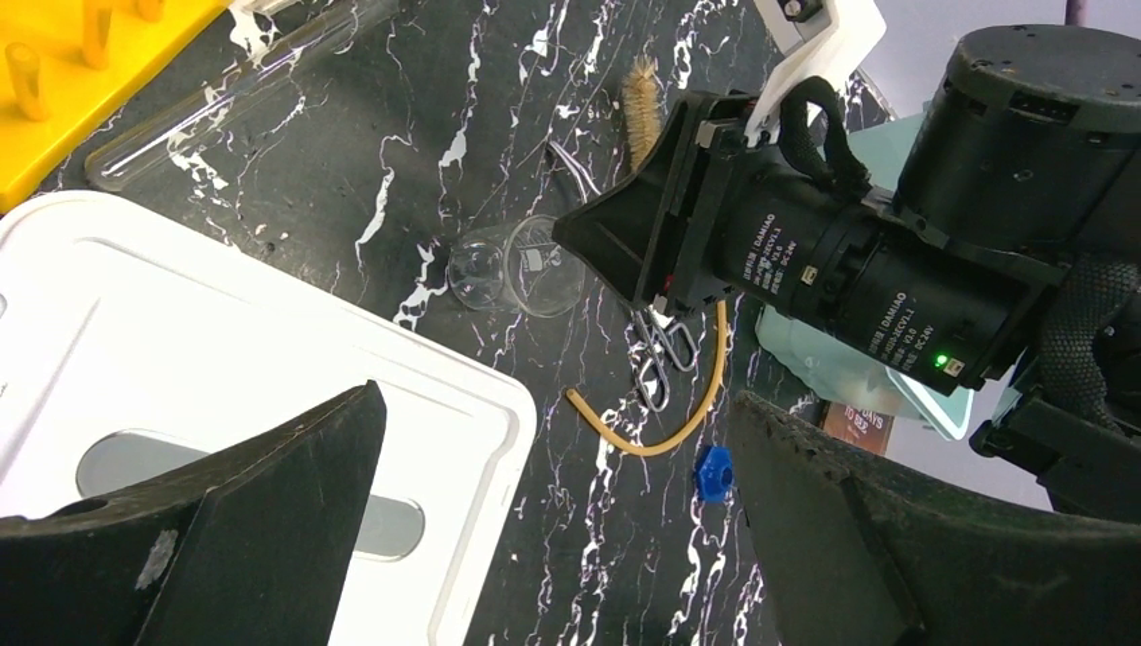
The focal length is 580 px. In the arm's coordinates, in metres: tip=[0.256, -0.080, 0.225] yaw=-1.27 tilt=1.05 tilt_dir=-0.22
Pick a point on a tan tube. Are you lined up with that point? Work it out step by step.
Tan tube: pixel (659, 448)
Where the gripper would land if it went straight down: (302, 356)
Offset right in the image: about 0.292 m
Offset up in the image: about -0.092 m
Image right, in the arm's axes = (cos(yaw), sin(yaw)) = (cos(-1.27), sin(-1.27)) = (0.296, -0.955)
Image up, in the arm's axes = (-sin(yaw), cos(yaw)) = (0.955, 0.296)
Move = offset right * image right + offset up * image up = 0.292 * (0.296, -0.955) + (-0.092) * (0.955, 0.296) = (-0.001, -0.306) m
Target = tip + move = (0.256, -0.080) + (-0.001, -0.306) = (0.255, -0.386) m
Distance to move = sqrt((-0.001)^2 + (-0.306)^2) = 0.306 m
Lined up (within 0.02 m)? 0.306 >= 0.02, so no
